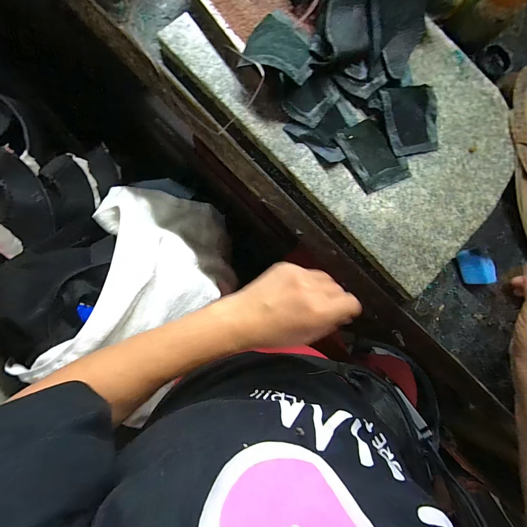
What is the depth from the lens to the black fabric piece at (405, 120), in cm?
34.1
